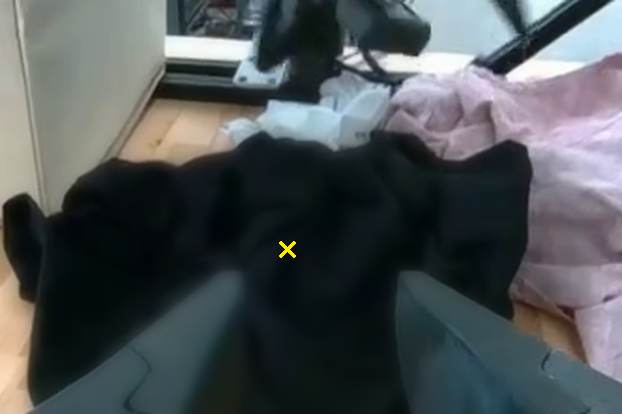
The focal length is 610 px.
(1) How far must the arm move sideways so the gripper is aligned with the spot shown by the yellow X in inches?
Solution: left 0.1 inches
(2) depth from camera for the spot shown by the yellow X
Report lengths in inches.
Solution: about 13.4 inches
